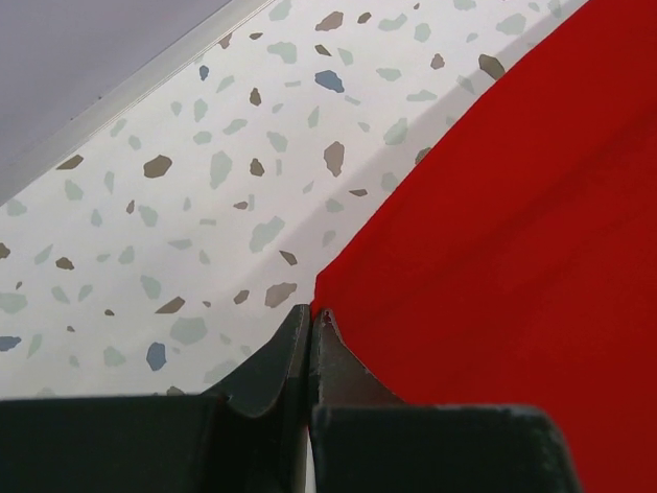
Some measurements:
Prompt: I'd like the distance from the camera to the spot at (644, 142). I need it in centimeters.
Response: About 22 centimeters.

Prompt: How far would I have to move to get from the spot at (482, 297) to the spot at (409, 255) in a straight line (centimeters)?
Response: I'd say 4 centimeters.

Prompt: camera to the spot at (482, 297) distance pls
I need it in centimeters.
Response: It's 21 centimeters away.

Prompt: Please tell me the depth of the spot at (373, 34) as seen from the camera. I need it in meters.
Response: About 0.27 meters from the camera.

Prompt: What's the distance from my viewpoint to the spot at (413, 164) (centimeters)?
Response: 25 centimeters.

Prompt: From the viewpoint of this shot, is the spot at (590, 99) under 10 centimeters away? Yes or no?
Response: No.

